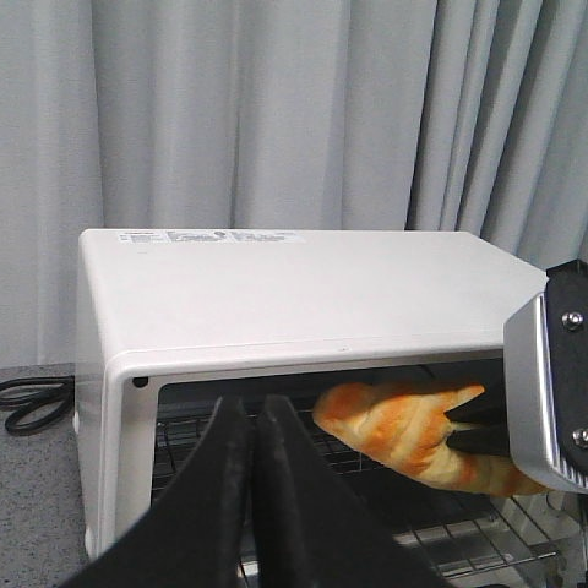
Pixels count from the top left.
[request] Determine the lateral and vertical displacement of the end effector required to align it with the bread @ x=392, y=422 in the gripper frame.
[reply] Right: 3.1 in, down: 4.9 in
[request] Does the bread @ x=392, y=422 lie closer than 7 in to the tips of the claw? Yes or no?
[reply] No
